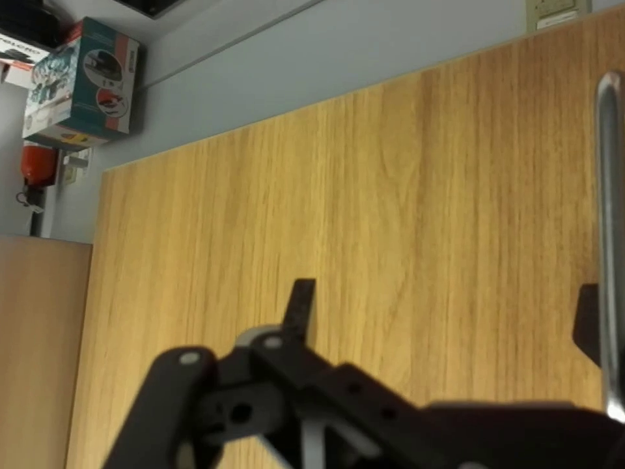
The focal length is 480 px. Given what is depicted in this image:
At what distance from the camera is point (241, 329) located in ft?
0.870

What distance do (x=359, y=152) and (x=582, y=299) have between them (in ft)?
0.386

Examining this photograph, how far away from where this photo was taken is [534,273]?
0.163 meters

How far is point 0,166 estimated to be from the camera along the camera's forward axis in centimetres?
153.6

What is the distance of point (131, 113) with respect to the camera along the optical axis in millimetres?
1250

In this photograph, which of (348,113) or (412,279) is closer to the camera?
(412,279)

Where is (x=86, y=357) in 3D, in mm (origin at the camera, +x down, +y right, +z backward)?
(100, -182, -403)

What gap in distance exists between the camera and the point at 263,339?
4.55 inches

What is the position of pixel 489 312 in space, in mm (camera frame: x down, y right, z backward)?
(29, 65, -172)

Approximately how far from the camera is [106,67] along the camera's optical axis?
114.3 cm

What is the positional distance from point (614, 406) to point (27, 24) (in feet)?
4.220

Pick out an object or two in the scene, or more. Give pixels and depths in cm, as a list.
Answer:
- wooden cabinet door [374, 215]: 21.4 cm
- metal bar handle [614, 215]: 13.4 cm

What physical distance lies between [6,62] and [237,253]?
1302mm

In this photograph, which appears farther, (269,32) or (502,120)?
(269,32)

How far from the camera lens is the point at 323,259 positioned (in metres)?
0.231

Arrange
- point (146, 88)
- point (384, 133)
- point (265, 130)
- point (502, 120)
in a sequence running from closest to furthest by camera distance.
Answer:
1. point (502, 120)
2. point (384, 133)
3. point (265, 130)
4. point (146, 88)

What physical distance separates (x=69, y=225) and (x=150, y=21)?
0.652m

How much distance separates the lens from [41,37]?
1.122m
